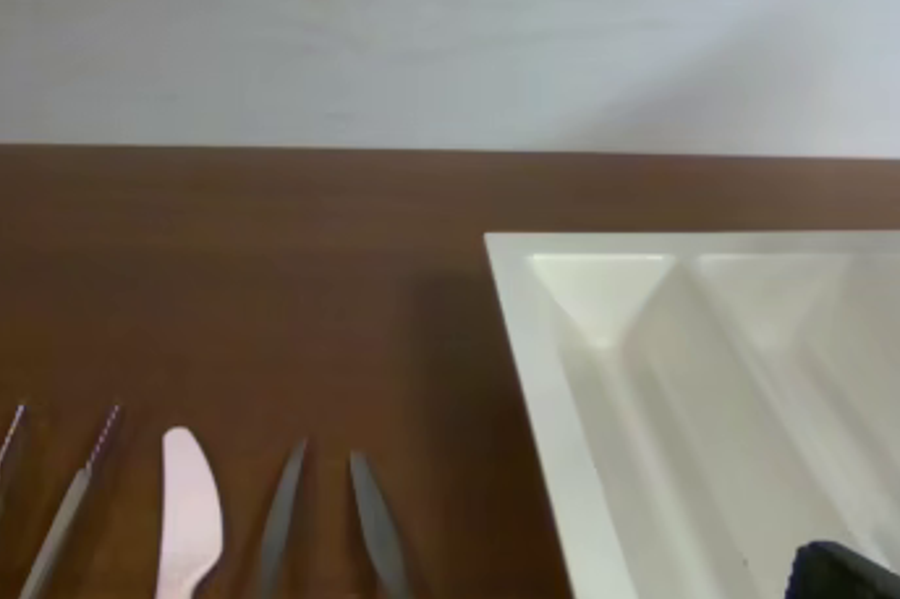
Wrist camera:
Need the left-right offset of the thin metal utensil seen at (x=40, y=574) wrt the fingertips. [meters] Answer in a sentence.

Laterally, the thin metal utensil seen at (x=40, y=574) lies away from the gripper tips by 0.123 meters left.

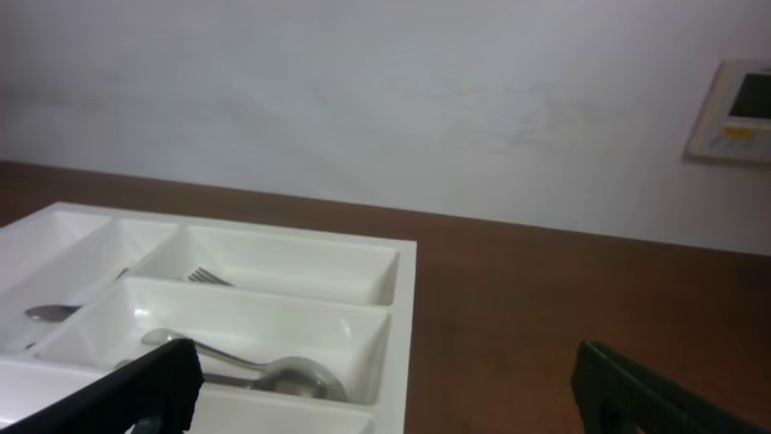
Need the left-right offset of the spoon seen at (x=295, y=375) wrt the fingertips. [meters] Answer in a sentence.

Laterally, the spoon seen at (x=295, y=375) lies away from the gripper tips by 0.070 meters left.

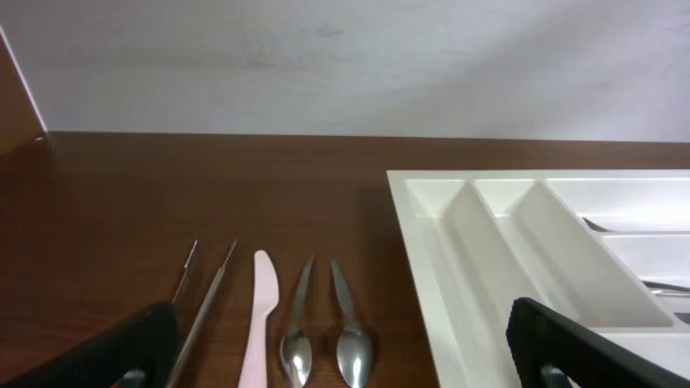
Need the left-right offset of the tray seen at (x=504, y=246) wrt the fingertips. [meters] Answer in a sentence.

Laterally, the tray seen at (x=504, y=246) lies away from the gripper tips by 0.143 meters right.

